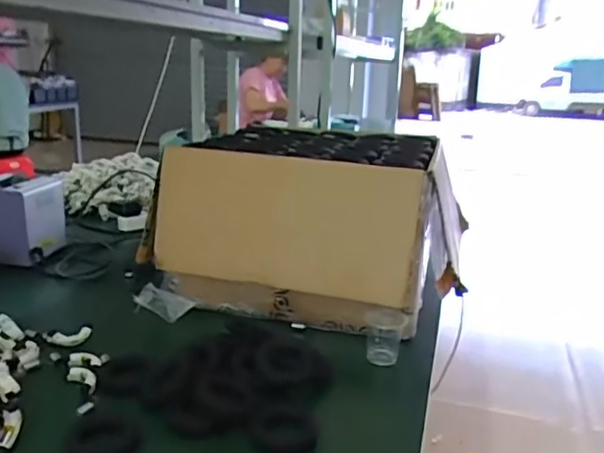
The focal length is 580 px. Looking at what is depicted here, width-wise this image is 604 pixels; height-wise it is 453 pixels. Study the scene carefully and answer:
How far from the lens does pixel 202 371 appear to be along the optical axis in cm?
65.3

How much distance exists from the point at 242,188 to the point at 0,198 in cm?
49.0

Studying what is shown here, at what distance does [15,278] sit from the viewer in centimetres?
99.4

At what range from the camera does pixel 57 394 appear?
659 millimetres

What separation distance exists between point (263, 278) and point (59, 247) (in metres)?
0.513

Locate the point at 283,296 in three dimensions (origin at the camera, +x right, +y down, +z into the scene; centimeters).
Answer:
(-2.7, 10.2, 85.2)

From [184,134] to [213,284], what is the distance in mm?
1216

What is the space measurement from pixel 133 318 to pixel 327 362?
318 millimetres

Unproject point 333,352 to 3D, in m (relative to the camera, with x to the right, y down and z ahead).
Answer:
(0.044, 0.174, 0.807)

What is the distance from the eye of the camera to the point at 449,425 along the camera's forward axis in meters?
1.821

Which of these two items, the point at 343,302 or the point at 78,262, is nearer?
the point at 343,302

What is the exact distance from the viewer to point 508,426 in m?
1.864

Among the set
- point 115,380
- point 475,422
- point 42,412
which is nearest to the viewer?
point 42,412

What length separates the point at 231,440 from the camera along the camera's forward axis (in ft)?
1.933

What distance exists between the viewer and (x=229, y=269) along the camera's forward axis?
81.9 cm

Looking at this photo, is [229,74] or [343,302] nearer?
[343,302]

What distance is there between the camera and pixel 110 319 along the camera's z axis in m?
0.894

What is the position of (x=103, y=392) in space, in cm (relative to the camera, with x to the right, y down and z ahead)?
(-22.4, 18.8, 66.1)

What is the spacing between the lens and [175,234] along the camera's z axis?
808 millimetres

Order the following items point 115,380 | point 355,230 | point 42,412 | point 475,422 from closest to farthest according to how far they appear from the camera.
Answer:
point 42,412
point 115,380
point 355,230
point 475,422

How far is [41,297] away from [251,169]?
454 millimetres

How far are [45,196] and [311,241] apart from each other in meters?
0.536

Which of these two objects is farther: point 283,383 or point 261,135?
point 261,135
